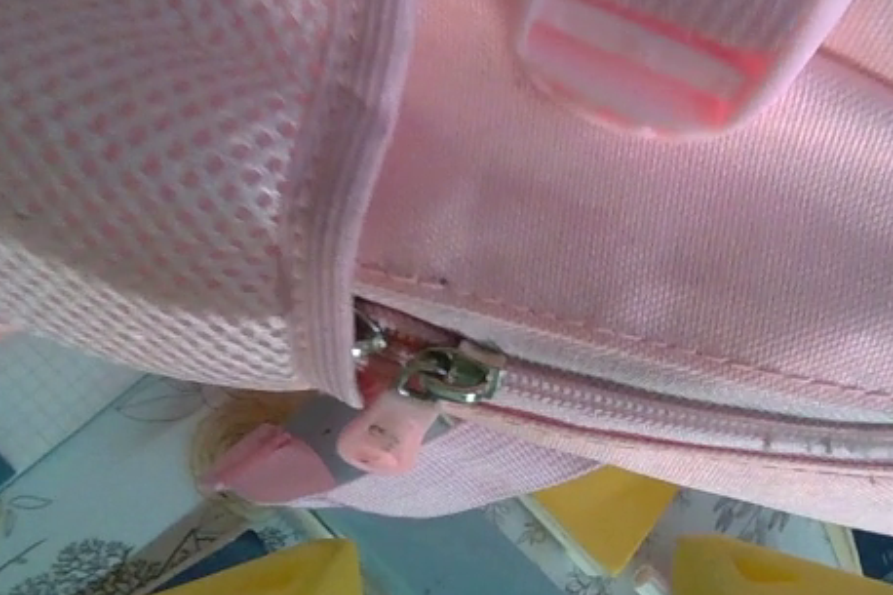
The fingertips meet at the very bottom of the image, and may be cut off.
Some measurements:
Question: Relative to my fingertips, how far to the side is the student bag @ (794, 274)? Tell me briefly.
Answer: Maybe 38 mm to the right.

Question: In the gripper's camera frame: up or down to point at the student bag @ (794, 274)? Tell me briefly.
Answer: Nudge it up.

